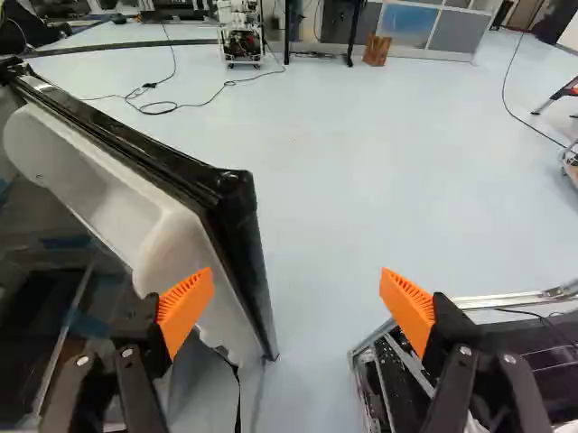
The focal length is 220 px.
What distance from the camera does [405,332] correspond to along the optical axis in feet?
0.467

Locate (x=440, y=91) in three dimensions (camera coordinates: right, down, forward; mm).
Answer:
(1693, -1586, 2528)

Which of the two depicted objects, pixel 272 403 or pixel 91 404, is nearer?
pixel 91 404

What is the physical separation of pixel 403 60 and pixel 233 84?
2.624m

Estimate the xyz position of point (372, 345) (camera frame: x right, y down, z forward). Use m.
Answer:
(0.186, 0.301, 0.533)

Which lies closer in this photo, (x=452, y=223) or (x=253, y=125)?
(x=452, y=223)

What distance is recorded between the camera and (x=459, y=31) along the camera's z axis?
9.984 feet

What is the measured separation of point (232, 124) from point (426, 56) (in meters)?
3.422

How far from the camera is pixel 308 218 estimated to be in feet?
3.880

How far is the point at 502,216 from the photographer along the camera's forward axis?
129.8cm

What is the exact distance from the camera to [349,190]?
136.7 cm

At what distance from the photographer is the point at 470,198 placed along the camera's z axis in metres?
1.386

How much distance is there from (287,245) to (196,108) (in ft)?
5.628

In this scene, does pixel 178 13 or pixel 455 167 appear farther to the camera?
pixel 178 13

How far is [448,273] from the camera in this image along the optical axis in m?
1.038

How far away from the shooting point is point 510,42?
16.064 ft

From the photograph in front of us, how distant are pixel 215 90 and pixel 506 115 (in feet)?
10.115
